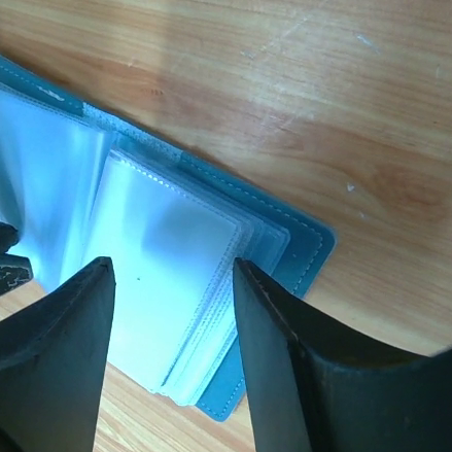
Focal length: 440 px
Is the closest approach of the TCP's axis to the card holder at (282, 239) within 24 mm? Format: JSON
Answer:
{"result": false}
